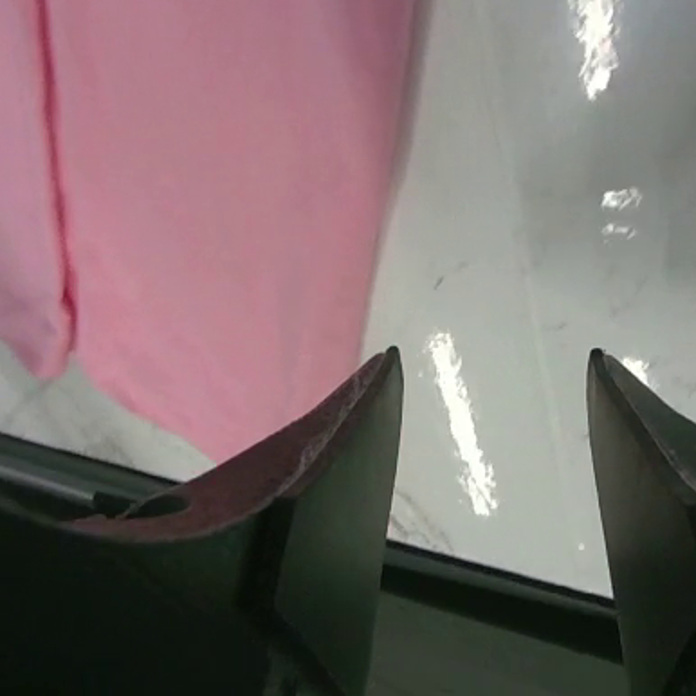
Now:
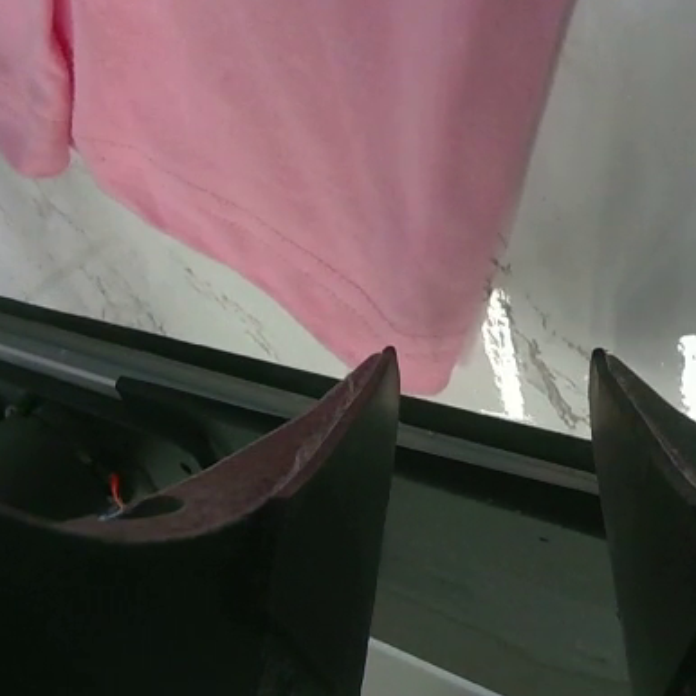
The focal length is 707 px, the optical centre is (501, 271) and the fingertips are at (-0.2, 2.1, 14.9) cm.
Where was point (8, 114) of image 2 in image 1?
[27, 338]
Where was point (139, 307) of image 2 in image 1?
[115, 451]
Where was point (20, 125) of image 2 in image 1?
[37, 346]
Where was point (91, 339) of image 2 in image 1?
[72, 458]
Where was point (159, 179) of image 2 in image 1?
[133, 385]
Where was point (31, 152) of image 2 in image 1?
[44, 362]
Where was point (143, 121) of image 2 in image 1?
[123, 353]
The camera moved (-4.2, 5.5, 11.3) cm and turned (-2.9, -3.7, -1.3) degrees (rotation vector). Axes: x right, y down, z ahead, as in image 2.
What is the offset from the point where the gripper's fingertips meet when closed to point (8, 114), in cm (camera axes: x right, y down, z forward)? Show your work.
Match in image 1: (27, 338)
Lens distortion: small
Without the rotation = (27, 338) rotated by (2.9, 3.7, 1.3) degrees = (91, 290)
Parallax in y = 290 - 114 = 176 px
Pixels from centre = 290 - 271 = 19 px
Depth = (focal length · move down - pixels from centre · move ahead) / parallax = (707 · 5.5 - 19 · 11.3) / 176 = (3888.5 - 214.7) / 176 = 3673.8 / 176 = 20.9 cm
Right of the camera ≈ -14.8 cm
Down from the camera ≈ -4.7 cm
From the fingertips = (right, down, depth) - fingertips = (-14.8, -4.7, 20.9) - (-0.2, 2.1, 14.9) = (-14.6, -6.8, 6.0) cm
Between the fingers? no
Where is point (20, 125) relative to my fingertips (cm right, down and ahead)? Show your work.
Match in image 1: (37, 346)
Lens distortion: small
Without the rotation = (37, 346) rotated by (2.9, 3.7, 1.3) degrees = (100, 298)
Parallax in y = 298 - 125 = 173 px
Pixels from centre = 298 - 271 = 27 px
Depth = (focal length · move down - pixels from centre · move ahead) / parallax = (707 · 5.5 - 27 · 11.3) / 173 = (3888.5 - 305.1) / 173 = 3583.4 / 173 = 20.7 cm
Right of the camera ≈ -14.3 cm
Down from the camera ≈ -4.3 cm
From the fingertips = (right, down, depth) - fingertips = (-14.3, -4.3, 20.7) - (-0.2, 2.1, 14.9) = (-14.1, -6.4, 5.8) cm
Between the fingers? no
